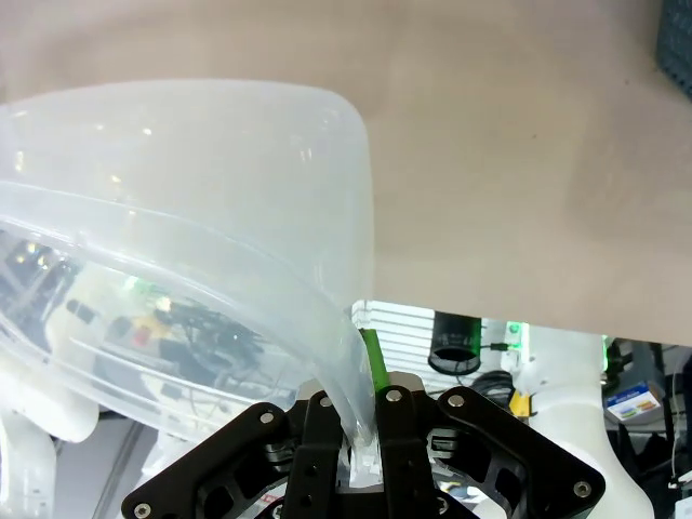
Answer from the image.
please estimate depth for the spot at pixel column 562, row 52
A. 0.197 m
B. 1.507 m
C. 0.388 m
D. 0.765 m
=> A.
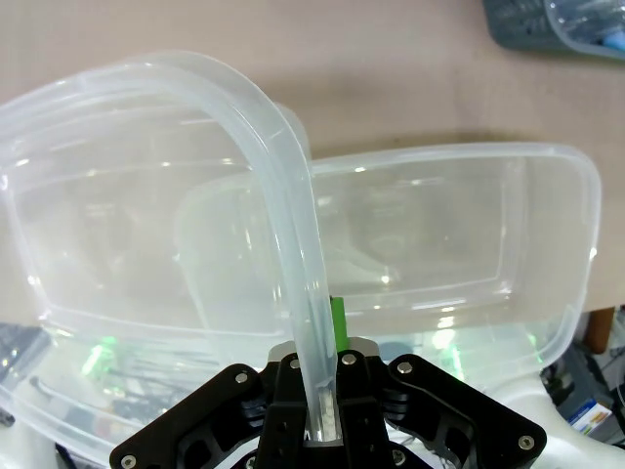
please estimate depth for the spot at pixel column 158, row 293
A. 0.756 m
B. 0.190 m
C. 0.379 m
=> C.
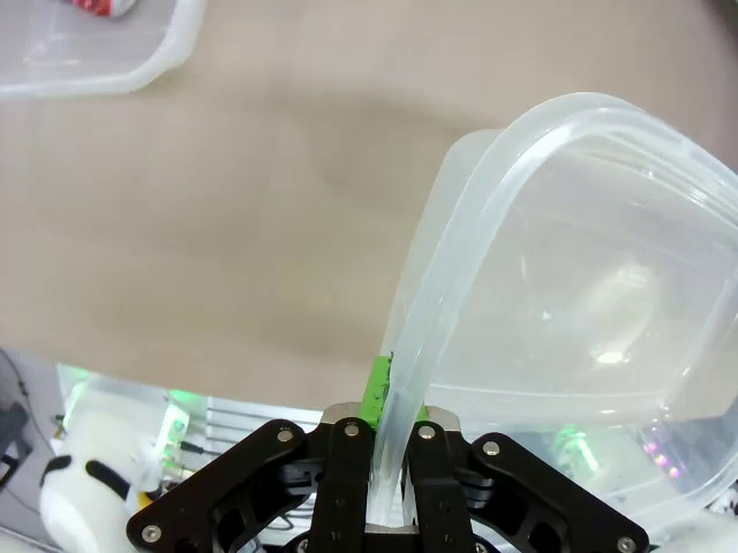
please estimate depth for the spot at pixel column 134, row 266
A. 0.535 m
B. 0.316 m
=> B.
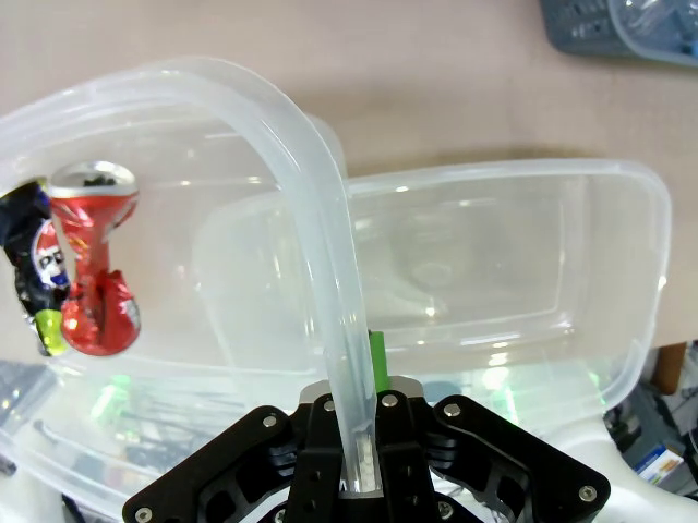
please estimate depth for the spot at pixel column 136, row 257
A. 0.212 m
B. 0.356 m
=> B.
